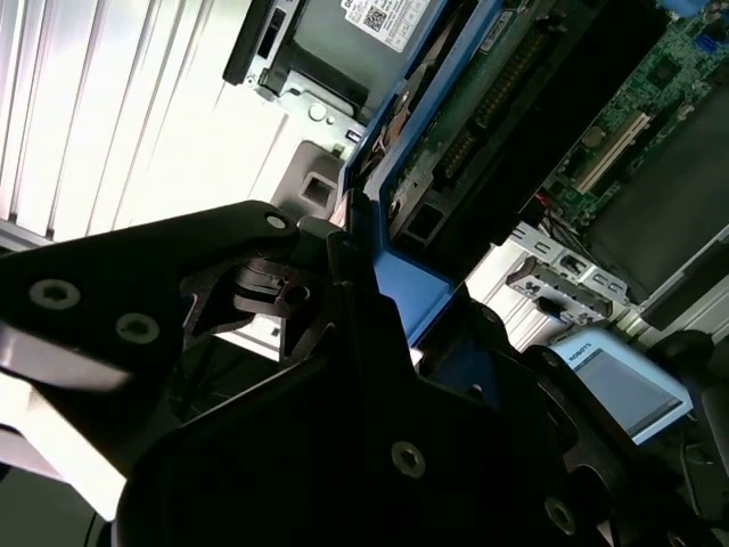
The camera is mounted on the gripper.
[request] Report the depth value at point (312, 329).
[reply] 10.3 cm
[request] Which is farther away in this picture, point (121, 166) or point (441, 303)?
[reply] Point (121, 166)
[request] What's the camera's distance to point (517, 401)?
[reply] 9.1 cm
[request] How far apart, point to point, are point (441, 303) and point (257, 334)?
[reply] 46.5 cm
